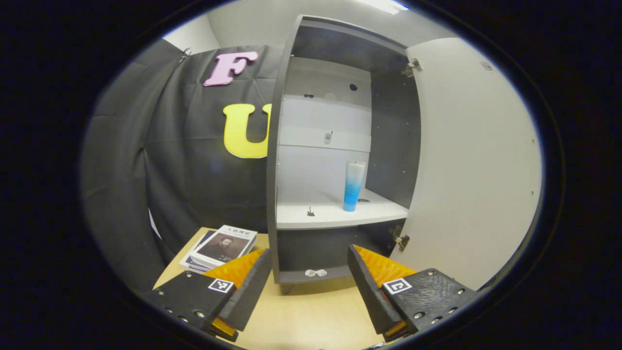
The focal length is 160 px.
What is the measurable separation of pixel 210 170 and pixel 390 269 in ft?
2.593

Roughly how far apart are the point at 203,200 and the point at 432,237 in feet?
3.039

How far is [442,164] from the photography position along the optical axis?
0.820 feet

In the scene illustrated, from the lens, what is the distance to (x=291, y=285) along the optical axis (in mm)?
404

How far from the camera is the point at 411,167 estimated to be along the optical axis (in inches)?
14.45

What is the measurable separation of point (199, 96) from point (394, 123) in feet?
3.119

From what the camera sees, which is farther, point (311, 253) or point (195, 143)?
point (195, 143)

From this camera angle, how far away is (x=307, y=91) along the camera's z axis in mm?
502

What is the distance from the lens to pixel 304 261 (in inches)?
15.59

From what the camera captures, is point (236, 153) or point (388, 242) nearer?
point (388, 242)

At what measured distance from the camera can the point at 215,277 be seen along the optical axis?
7.3 cm

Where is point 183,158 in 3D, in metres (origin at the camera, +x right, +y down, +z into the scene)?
(-0.646, -0.109, 0.595)

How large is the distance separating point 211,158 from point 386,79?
0.857m

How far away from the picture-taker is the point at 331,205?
39.0 cm

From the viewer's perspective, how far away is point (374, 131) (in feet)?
1.791

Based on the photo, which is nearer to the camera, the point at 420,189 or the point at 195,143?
the point at 420,189

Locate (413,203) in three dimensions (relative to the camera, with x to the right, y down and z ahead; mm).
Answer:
(271, 77, 335)

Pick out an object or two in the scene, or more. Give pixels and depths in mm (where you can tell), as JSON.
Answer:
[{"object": "open cabinet", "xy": [340, 214], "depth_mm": 335}, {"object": "bench", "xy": [301, 316]}, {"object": "blue-and-white bottle", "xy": [353, 186], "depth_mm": 351}]
